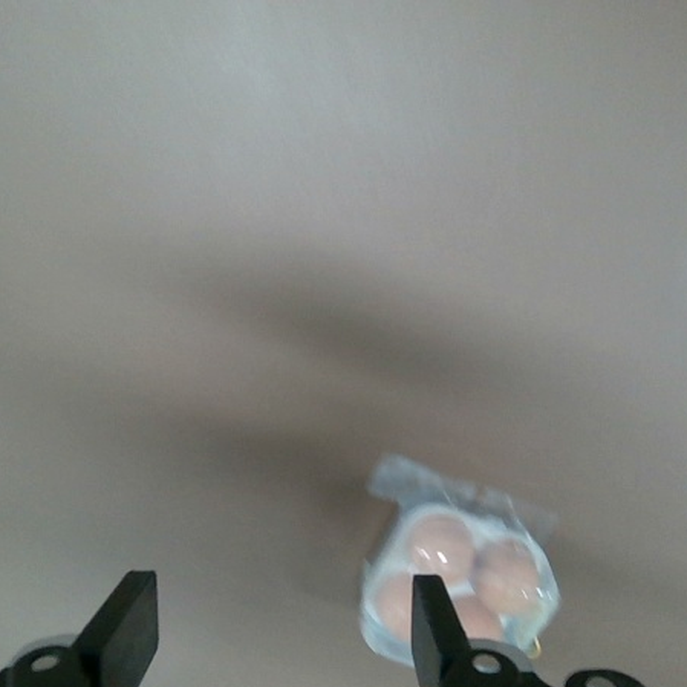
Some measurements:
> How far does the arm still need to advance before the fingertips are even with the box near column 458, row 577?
About 19.8 centimeters.
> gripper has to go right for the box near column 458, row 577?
Yes.
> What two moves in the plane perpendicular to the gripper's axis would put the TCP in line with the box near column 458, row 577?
Right 9.5 centimeters and down 8.2 centimeters.
